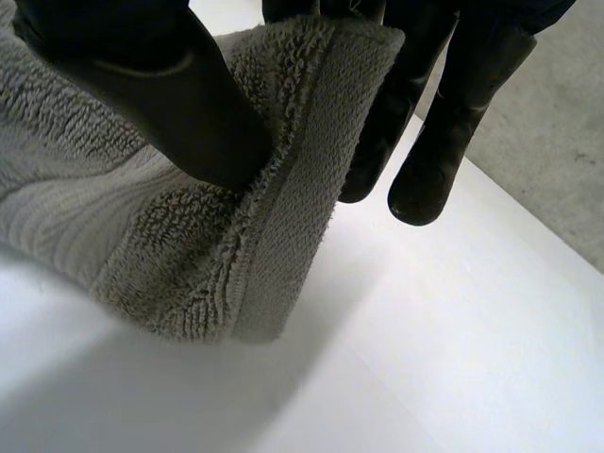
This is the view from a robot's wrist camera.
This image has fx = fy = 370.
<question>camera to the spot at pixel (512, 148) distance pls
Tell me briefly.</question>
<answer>About 0.598m.</answer>
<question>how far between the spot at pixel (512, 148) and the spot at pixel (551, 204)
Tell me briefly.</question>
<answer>About 0.108m apart.</answer>
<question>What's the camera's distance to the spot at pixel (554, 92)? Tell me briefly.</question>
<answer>About 0.548m from the camera.</answer>
